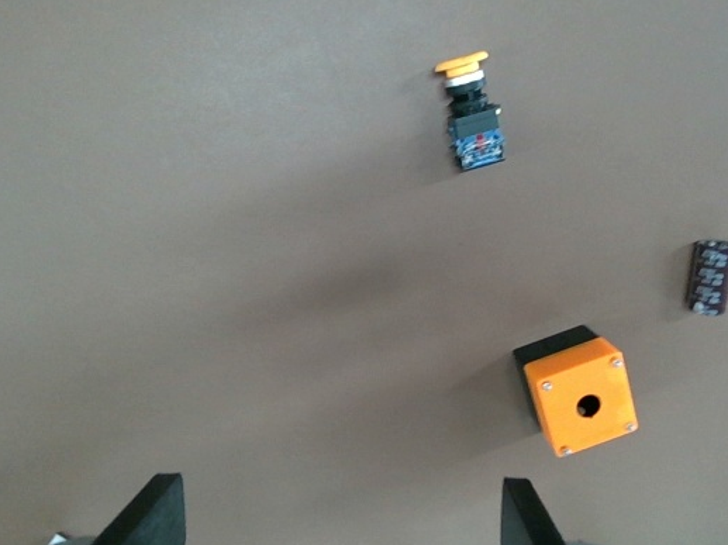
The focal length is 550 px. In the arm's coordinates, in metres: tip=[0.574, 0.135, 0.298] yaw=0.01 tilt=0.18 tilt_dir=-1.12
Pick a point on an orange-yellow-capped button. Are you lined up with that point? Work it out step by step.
Orange-yellow-capped button: pixel (471, 116)
Spot straight below the gripper: (339, 268)
Error right in the image ≈ 0.100 m
Error up in the image ≈ 0.117 m
Image right, in the arm's axes = (cos(yaw), sin(yaw)) = (cos(0.01), sin(0.01)) = (1.000, 0.010)
Image up, in the arm's axes = (-sin(yaw), cos(yaw)) = (-0.010, 1.000)
Move = error right * image right + error up * image up = 0.100 * (1.000, 0.010) + 0.117 * (-0.010, 1.000) = (0.099, 0.118) m
Target = tip + move = (0.574, 0.135) + (0.099, 0.118) = (0.673, 0.253) m
Distance to move = sqrt(0.099^2 + 0.118^2) = 0.154 m
Lined up (within 0.02 m)? 0.154 >= 0.02, so no
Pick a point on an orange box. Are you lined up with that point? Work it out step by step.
Orange box: pixel (579, 397)
Spot straight below the gripper: (339, 268)
Error right in the image ≈ 0.191 m
Error up in the image ≈ -0.102 m
Image right, in the arm's axes = (cos(yaw), sin(yaw)) = (cos(0.01), sin(0.01)) = (1.000, 0.010)
Image up, in the arm's axes = (-sin(yaw), cos(yaw)) = (-0.010, 1.000)
Move = error right * image right + error up * image up = 0.191 * (1.000, 0.010) + (-0.102) * (-0.010, 1.000) = (0.192, -0.100) m
Target = tip + move = (0.574, 0.135) + (0.192, -0.100) = (0.766, 0.035) m
Distance to move = sqrt(0.192^2 + (-0.100)^2) = 0.216 m
Lined up (within 0.02 m)? 0.216 >= 0.02, so no
